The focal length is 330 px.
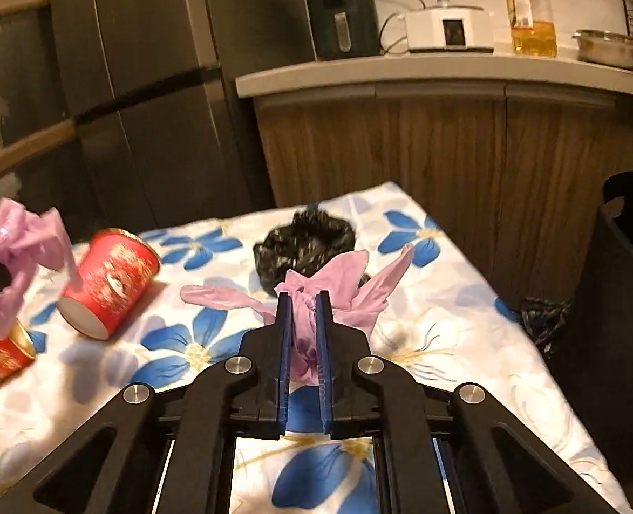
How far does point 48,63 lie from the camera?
0.80 metres

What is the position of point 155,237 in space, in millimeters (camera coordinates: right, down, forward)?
(-206, -21, 385)

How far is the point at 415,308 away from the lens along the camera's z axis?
23.9 centimetres

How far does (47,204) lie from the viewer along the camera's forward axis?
96.3 centimetres

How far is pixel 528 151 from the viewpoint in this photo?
0.59 metres

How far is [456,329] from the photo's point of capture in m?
0.21

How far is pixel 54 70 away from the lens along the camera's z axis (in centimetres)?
83.3

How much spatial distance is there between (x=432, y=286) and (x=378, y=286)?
0.12m

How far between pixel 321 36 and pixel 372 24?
17.4 cm

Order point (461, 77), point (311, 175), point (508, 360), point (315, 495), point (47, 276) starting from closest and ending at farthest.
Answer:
point (315, 495) → point (508, 360) → point (47, 276) → point (461, 77) → point (311, 175)

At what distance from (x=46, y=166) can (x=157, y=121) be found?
646 mm

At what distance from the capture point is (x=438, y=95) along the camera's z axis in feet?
1.98

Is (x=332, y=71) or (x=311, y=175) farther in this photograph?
(x=311, y=175)

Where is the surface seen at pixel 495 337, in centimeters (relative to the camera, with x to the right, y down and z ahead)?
(12.5, 5.9, 20.1)

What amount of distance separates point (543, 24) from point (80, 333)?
1.21m

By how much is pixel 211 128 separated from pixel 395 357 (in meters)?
0.69

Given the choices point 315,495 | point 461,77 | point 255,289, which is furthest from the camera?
point 461,77

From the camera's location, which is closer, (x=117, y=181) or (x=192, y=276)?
(x=192, y=276)

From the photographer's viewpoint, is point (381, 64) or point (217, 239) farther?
point (381, 64)

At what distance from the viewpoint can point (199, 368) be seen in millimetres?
197

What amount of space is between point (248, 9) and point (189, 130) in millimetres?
401

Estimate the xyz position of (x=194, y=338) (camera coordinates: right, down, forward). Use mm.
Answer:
(-87, 61, 223)

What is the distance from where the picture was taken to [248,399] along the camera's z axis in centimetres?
7.3
